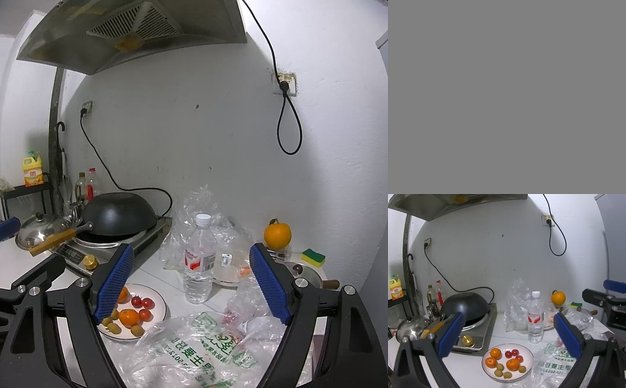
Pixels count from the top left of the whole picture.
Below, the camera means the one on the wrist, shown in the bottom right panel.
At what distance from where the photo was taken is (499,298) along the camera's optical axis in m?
0.755

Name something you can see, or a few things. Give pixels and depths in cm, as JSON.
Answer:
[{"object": "table", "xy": [473, 372], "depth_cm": 28.3}, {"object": "round white plate", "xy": [526, 355], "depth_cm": 33.9}]

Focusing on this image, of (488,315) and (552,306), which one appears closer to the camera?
(552,306)

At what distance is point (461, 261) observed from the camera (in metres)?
0.711

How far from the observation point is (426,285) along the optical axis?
78.1 centimetres

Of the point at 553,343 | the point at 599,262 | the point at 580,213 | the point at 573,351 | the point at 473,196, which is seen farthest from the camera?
the point at 599,262

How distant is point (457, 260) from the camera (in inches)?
27.98

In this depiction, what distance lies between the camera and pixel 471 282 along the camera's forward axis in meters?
0.742

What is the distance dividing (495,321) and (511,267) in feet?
1.183

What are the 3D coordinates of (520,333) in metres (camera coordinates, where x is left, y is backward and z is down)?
(-0.065, -0.506, 0.214)

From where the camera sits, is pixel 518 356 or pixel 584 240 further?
pixel 584 240

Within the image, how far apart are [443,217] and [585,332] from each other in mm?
1183

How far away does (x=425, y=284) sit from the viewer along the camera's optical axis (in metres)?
0.779

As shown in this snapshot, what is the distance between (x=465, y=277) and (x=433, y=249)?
398 millimetres

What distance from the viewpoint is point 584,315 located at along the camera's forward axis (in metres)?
0.337

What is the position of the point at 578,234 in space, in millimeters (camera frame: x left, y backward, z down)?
(-540, -596, -417)

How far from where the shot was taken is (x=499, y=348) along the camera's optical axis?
38.2 centimetres

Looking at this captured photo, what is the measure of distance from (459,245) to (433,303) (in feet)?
1.576
